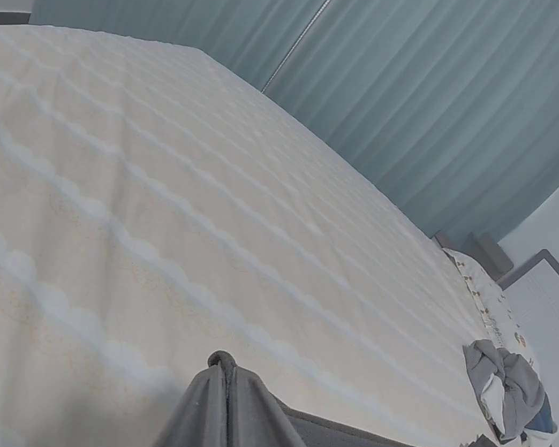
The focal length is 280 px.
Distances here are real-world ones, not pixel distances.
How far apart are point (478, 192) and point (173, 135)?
1.801m

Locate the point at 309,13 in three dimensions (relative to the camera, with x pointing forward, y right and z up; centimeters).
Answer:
(118.5, 18.3, 102.1)

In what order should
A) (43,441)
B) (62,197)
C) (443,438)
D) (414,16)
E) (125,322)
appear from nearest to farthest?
(43,441) → (125,322) → (62,197) → (443,438) → (414,16)

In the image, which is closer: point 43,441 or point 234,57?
point 43,441

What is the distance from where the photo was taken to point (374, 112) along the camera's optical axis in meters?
1.381

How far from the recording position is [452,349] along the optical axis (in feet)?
1.702

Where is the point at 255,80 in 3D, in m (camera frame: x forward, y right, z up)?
(1.344, -0.106, 0.740)

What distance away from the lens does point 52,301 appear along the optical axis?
0.122 meters

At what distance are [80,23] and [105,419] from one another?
7.024ft

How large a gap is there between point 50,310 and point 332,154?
104.0 cm

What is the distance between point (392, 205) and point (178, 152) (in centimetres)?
103.9

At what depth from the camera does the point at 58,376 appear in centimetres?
10.1

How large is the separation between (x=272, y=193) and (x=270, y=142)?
0.234 m

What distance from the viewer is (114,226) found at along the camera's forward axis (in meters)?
0.190

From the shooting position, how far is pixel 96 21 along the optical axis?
4.069ft

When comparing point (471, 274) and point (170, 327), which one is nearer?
point (170, 327)

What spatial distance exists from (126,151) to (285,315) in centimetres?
23.4

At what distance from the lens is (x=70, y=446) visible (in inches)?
3.30

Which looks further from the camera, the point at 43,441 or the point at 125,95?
the point at 125,95

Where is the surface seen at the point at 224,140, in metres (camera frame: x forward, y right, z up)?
(0.451, -0.090, 0.140)

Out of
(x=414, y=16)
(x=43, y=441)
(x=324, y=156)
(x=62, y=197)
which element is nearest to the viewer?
(x=43, y=441)

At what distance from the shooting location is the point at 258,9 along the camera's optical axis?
3.899 ft

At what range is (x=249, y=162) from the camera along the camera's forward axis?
0.451 metres
